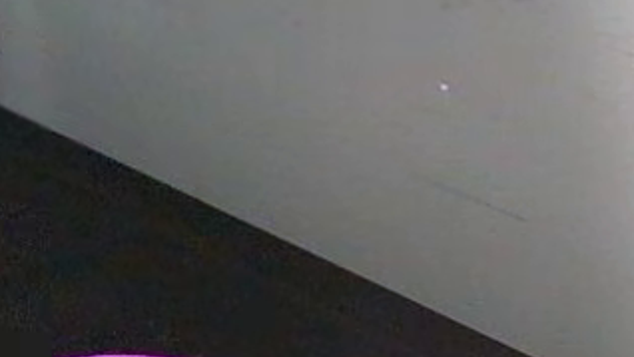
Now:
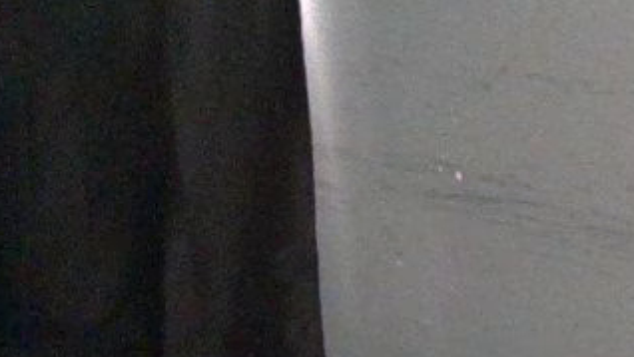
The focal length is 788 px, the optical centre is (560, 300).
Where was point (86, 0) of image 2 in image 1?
out of view
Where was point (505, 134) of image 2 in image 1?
out of view
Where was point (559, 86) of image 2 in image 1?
out of view
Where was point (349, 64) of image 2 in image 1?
out of view
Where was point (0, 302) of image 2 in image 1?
out of view
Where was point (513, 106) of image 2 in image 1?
out of view
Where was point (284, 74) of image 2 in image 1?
out of view
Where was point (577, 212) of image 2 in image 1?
out of view
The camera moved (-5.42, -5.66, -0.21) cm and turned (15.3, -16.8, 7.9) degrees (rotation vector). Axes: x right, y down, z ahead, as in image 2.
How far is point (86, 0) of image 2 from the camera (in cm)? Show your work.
Same point in image 1: out of view, so can't triangulate
Depth ≈ 81.5 cm
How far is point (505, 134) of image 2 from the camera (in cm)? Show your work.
Same point in image 1: out of view, so can't triangulate
Depth ≈ 84.4 cm
